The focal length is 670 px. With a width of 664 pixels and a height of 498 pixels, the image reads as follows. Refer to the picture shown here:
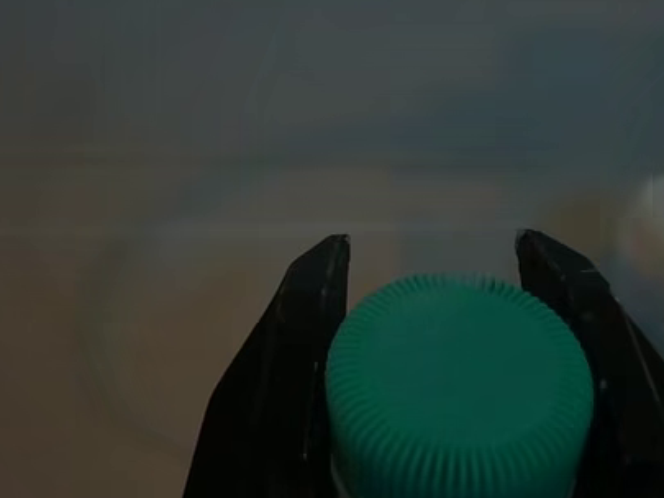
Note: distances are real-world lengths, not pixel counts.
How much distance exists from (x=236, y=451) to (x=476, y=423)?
0.97 inches

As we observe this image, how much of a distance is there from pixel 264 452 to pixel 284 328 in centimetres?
1.7

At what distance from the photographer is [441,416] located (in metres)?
0.066

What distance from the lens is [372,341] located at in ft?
0.242

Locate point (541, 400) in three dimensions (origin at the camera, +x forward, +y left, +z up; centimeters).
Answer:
(6.7, -2.1, -1.5)

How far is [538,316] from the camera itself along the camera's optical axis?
2.96 inches

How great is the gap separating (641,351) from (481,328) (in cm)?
2.0

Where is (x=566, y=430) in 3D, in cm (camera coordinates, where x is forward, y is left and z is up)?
(6.5, -2.3, -1.8)

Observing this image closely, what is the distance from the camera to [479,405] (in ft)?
0.220

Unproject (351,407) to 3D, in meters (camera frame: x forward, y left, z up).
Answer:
(0.070, -0.002, -0.016)

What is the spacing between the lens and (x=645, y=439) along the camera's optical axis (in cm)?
6.7

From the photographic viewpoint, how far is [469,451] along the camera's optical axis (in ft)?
0.208

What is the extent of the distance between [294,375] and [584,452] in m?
0.033

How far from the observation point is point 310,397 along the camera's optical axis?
7.6cm

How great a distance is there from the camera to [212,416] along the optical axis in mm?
75

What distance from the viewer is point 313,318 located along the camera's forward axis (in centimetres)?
8.6
